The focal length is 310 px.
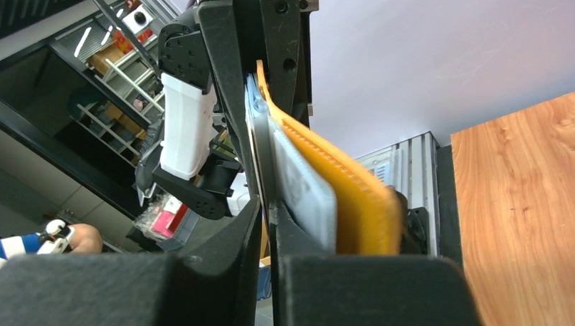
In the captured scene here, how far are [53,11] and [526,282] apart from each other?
493.9 centimetres

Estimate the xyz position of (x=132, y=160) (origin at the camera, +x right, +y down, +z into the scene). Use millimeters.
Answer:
(-2224, -36, 4303)

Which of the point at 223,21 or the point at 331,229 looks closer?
the point at 331,229

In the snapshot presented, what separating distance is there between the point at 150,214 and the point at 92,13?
281.0 centimetres

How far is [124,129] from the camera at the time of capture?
13.854 feet

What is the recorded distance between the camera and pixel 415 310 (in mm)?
31

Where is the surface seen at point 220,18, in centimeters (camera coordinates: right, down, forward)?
(-3.9, -8.3, 17.4)

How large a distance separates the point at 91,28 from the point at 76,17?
0.628ft

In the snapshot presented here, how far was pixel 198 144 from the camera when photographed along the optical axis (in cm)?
40.2

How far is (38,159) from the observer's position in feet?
11.130

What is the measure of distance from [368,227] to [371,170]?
655 mm

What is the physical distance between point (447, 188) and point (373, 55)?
28.5cm

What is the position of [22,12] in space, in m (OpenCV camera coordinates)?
(-2.882, -1.636, 3.224)

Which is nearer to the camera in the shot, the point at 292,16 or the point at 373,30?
the point at 292,16

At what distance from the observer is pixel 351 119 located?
2.350 feet

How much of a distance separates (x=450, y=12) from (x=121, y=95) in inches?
170.35

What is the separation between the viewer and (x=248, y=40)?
18.5cm

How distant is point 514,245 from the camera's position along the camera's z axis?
1.348ft

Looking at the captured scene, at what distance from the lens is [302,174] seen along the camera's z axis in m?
0.094

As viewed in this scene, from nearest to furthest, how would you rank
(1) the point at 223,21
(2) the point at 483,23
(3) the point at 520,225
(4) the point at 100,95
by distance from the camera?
(1) the point at 223,21 < (3) the point at 520,225 < (2) the point at 483,23 < (4) the point at 100,95

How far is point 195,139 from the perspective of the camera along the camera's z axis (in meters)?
0.394

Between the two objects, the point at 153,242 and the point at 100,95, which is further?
the point at 100,95

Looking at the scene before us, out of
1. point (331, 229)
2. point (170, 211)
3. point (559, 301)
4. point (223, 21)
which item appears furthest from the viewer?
point (170, 211)
